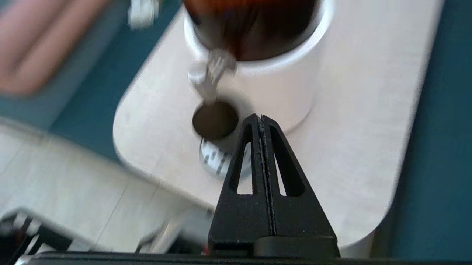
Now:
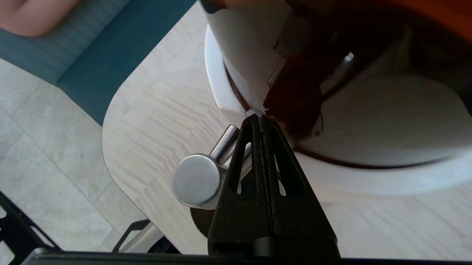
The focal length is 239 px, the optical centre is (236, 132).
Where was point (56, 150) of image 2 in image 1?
[49, 203]
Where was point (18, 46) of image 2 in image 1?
[16, 102]
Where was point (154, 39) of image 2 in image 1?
[133, 76]
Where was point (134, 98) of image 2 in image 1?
[135, 106]
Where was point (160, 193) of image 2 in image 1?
[169, 161]
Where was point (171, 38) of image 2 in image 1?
[154, 60]
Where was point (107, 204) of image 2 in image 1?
[111, 239]
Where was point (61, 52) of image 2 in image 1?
[52, 102]
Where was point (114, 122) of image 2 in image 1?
[122, 126]
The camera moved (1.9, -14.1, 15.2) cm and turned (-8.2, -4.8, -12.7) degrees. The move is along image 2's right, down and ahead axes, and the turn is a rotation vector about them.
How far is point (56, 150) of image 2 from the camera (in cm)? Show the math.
In image 1: (49, 203)
Lens distortion: small
Corrected for the turn = (49, 203) rotated by (8.2, 4.8, 12.7) degrees = (76, 127)
Disparity in y = 127 − 150 = -23 px
Pixels from centre = 127 − 132 = -5 px
Depth = (focal length × move down − pixels from centre × move ahead) ÷ disparity = (239 × (-14.1) − (-5) × 15.2) ÷ (-23) = (-3369.9 − (-76)) ÷ (-23) = -3293.9 ÷ (-23) = 143.2 cm
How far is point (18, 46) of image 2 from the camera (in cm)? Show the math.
In image 1: (16, 102)
Lens distortion: small
Corrected for the turn = (16, 102) rotated by (8.2, 4.8, 12.7) degrees = (57, 25)
Disparity in x = 57 − 18 = 39 px
Pixels from centre = 57 − 236 = -179 px
Depth = (focal length × move right − pixels from centre × move ahead) ÷ disparity = (239 × 1.9 − (-179) × 15.2) ÷ 39 = (454.1 − (-2720.8)) ÷ 39 = 3174.9 ÷ 39 = 81.4 cm
